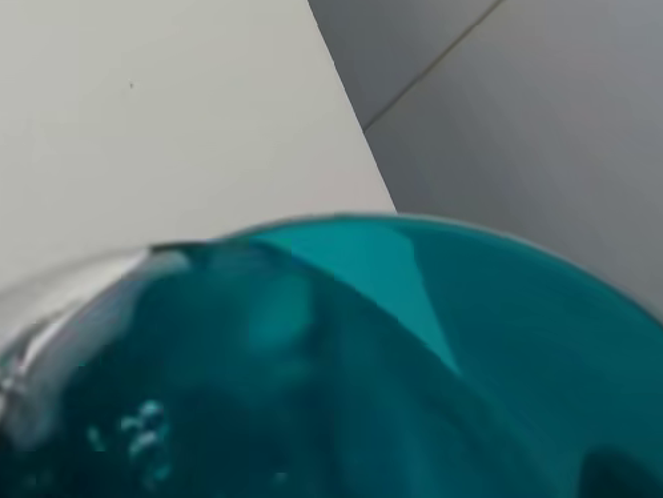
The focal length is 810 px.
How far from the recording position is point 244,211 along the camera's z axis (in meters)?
0.40

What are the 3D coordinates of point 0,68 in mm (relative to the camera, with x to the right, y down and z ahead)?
(-138, -75, 344)

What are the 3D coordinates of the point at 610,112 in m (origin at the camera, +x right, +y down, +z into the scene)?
(0.176, -0.086, 0.517)

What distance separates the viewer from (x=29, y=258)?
305mm

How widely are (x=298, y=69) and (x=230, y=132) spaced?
0.302ft

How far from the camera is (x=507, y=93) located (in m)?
0.57

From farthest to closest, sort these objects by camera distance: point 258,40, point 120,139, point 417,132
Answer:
point 417,132 > point 258,40 > point 120,139

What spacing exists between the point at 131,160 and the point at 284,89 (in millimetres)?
134

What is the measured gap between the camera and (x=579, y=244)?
1.777 ft

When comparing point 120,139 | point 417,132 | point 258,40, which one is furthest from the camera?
point 417,132

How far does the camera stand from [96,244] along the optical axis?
12.90 inches

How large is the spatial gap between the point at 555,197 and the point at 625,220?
0.05 m

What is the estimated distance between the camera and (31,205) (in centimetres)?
31.8

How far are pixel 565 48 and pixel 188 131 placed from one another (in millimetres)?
268

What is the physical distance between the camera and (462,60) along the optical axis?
0.59 meters

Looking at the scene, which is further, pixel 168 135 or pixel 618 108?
pixel 618 108

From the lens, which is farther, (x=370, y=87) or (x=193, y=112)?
(x=370, y=87)

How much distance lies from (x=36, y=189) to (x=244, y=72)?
0.17 metres

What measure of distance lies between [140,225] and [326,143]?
6.14 inches

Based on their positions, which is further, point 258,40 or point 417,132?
point 417,132

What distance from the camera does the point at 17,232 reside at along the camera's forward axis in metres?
0.31

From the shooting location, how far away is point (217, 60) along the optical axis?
44.4 cm

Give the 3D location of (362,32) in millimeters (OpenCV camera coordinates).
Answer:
(25, -171, 644)
